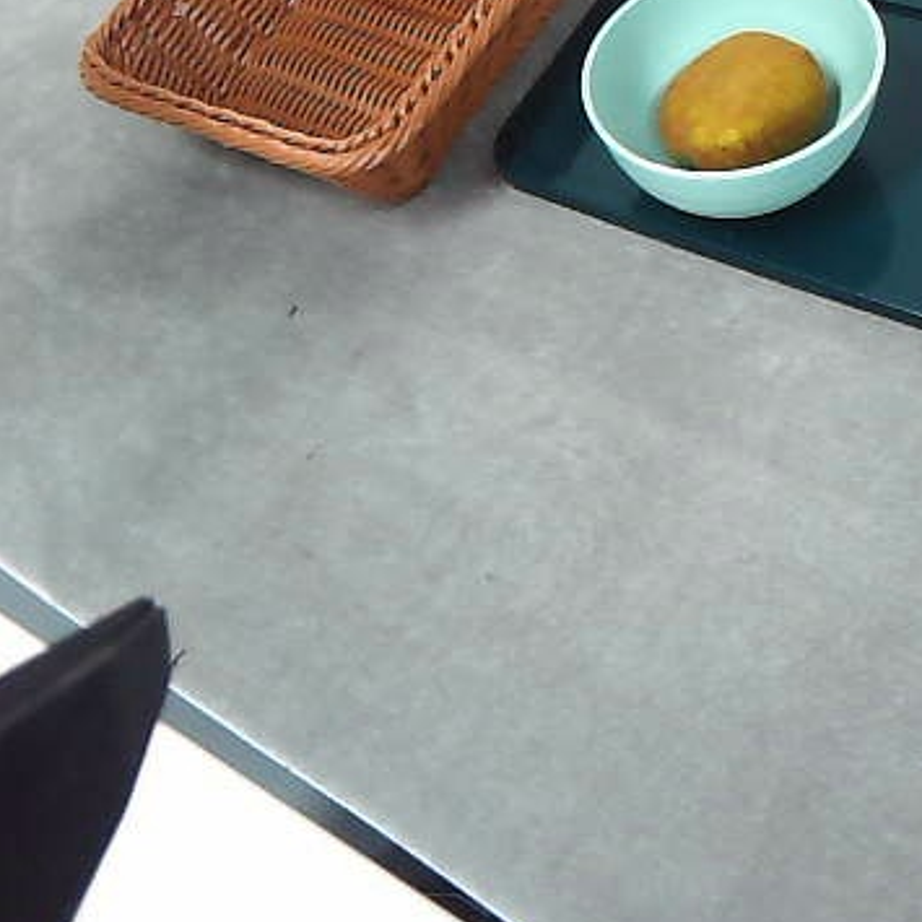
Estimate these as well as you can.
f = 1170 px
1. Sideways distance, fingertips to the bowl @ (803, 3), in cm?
For the bowl @ (803, 3): 8.5cm to the right.
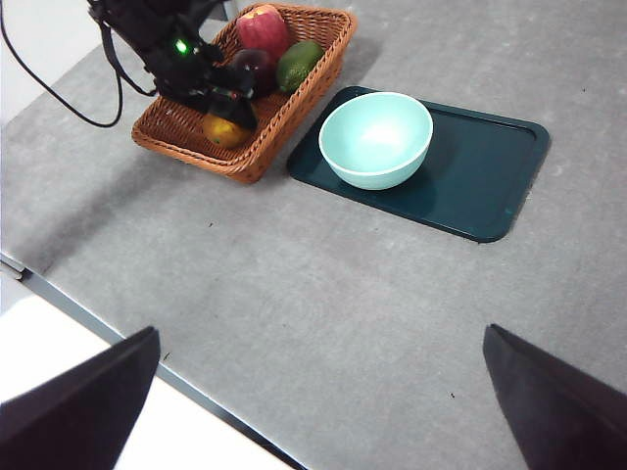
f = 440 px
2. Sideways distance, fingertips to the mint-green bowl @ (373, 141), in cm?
For the mint-green bowl @ (373, 141): 6.1cm to the right.
